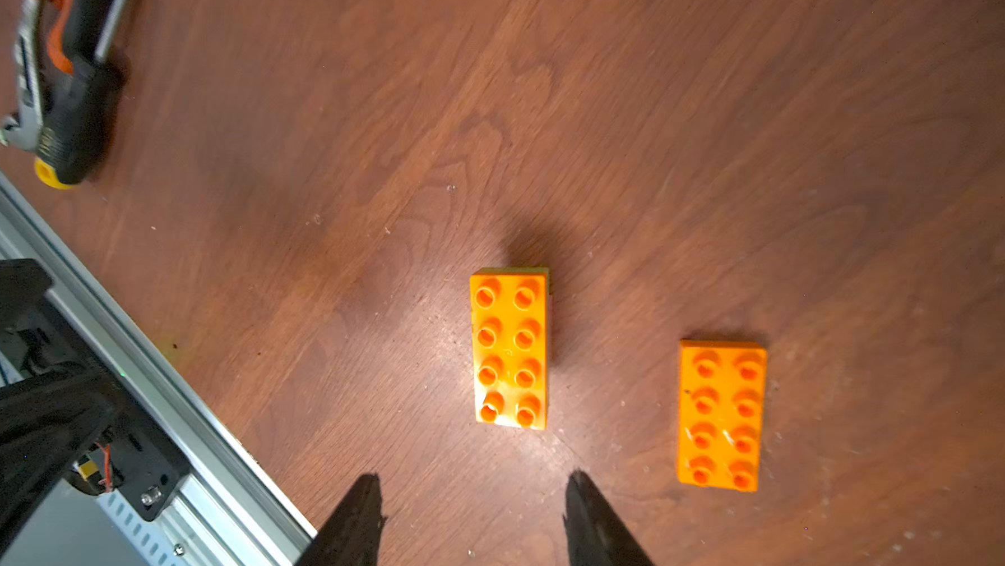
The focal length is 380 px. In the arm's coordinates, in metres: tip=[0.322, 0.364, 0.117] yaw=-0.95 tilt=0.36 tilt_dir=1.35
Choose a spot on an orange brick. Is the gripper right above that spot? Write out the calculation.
Orange brick: at (723, 368)
Where the gripper would land: (518, 379)
Offset right in the picture ≈ 0.086 m
Offset up in the picture ≈ 0.003 m
Picture right, in the arm's axes = (cos(yaw), sin(yaw)) = (cos(-0.95), sin(-0.95)) = (0.582, -0.813)
Picture up, in the arm's axes = (-sin(yaw), cos(yaw)) = (0.813, 0.582)
Move = offset right * picture right + offset up * picture up = 0.086 * (0.582, -0.813) + 0.003 * (0.813, 0.582) = (0.052, -0.068) m
Goal = tip + move = (0.322, 0.364) + (0.052, -0.068) = (0.374, 0.296) m
Distance to move = sqrt(0.052^2 + (-0.068)^2) = 0.086 m
Lined up (within 0.02 m)? 0.086 >= 0.02, so no
